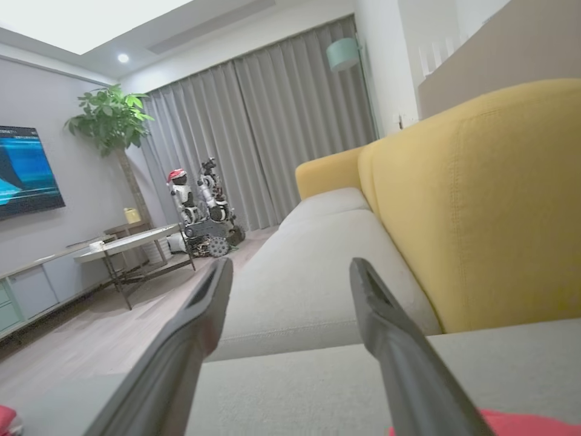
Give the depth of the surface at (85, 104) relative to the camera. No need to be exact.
314 cm.
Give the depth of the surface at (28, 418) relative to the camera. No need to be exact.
45 cm.
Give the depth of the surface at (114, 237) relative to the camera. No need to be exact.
269 cm.
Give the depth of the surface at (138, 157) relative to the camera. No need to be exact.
379 cm.
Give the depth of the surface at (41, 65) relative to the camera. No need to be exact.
276 cm.
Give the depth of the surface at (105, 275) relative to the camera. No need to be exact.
249 cm.
